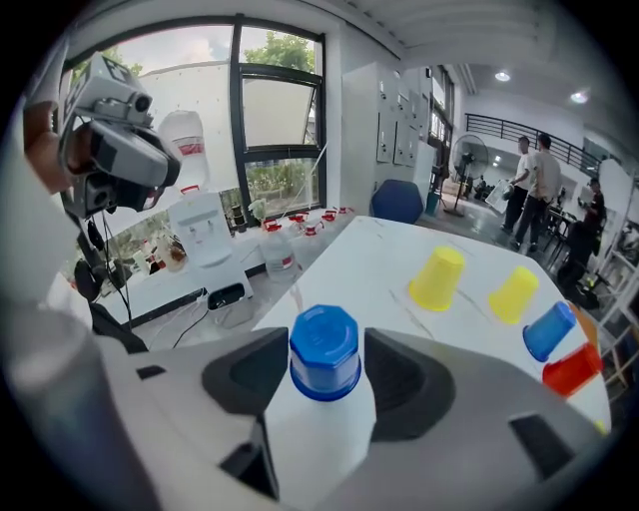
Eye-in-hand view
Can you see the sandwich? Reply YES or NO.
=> NO.
cups visible? Reply YES or NO.
=> YES.
